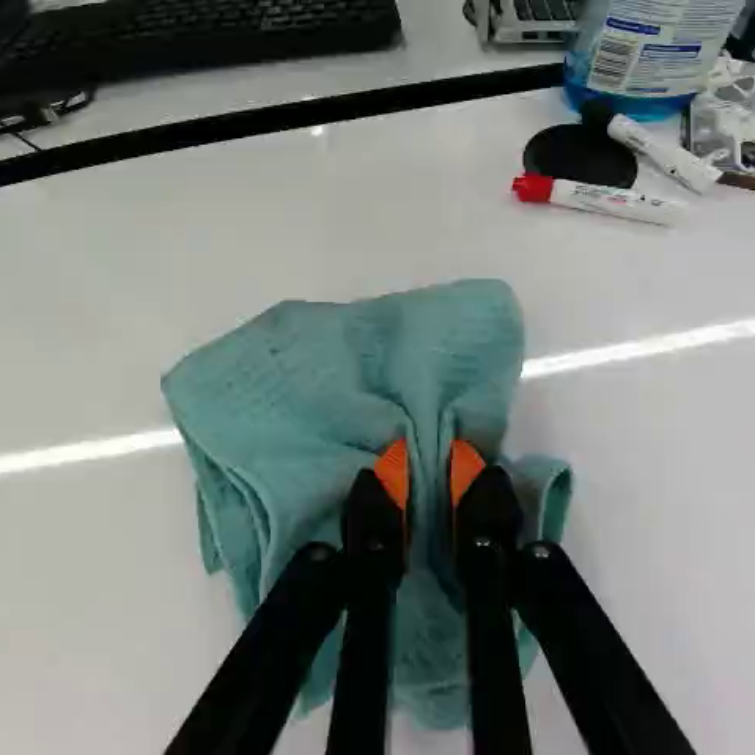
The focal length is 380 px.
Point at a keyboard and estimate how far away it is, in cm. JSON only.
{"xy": [162, 44], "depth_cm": 32.0}
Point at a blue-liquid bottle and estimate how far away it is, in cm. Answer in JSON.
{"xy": [648, 54], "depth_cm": 26.6}
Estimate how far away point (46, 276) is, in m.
0.263
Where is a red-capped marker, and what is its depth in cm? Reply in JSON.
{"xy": [601, 198], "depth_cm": 27.1}
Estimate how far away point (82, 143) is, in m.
0.313
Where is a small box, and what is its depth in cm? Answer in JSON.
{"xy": [743, 132], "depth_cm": 29.5}
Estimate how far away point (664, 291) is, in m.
0.254
